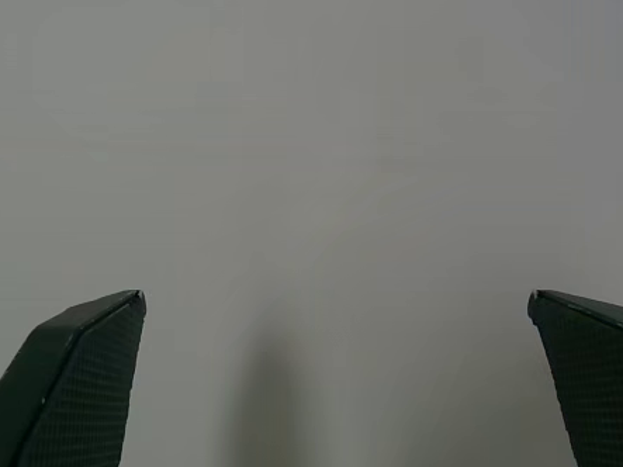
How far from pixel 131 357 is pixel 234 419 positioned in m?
0.062

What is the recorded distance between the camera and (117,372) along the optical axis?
84 millimetres

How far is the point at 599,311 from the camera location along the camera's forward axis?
0.085m

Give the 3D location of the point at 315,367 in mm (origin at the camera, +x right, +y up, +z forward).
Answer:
(1, -39, 160)

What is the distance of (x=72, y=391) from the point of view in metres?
0.067

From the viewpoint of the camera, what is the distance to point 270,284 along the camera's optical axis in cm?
17.5

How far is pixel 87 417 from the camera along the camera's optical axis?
7.2cm

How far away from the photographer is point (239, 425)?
0.145 m

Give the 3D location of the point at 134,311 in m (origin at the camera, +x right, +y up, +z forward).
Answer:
(-0.030, -0.013, 0.093)

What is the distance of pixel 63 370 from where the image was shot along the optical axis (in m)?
0.065

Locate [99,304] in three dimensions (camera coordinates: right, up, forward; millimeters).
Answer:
(-34, -11, 86)

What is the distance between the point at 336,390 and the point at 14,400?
4.24 inches

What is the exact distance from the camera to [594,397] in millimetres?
84

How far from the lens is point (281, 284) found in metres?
0.176
